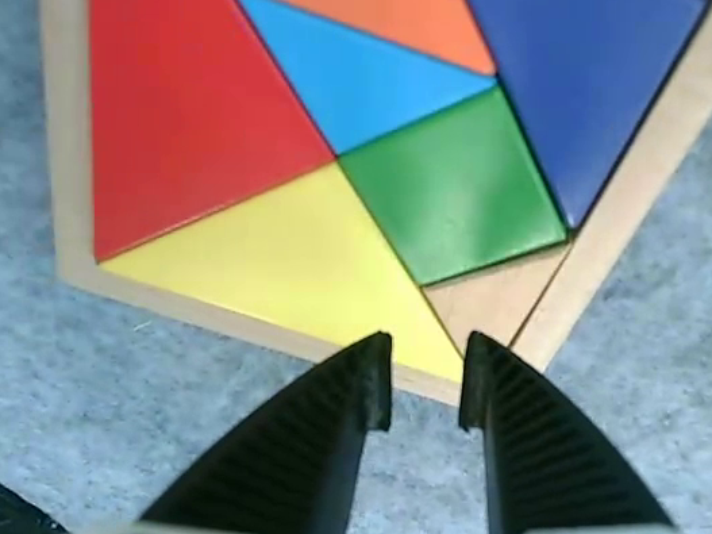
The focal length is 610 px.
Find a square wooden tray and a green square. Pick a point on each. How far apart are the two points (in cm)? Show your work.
Square wooden tray: at (661, 137), depth ≈ 11.3 cm
Green square: at (453, 191), depth ≈ 12.3 cm
Offset across the image ≈ 3.9 cm
Depth offset = 12.3 − 11.3 = 1.0 cm
Straight-line distance = √(offset across the image² + depth offset²) = √(3.9² + 1.0²) = 4.0 cm
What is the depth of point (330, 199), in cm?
12.8
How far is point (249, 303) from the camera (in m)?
0.148
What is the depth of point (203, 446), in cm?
19.9
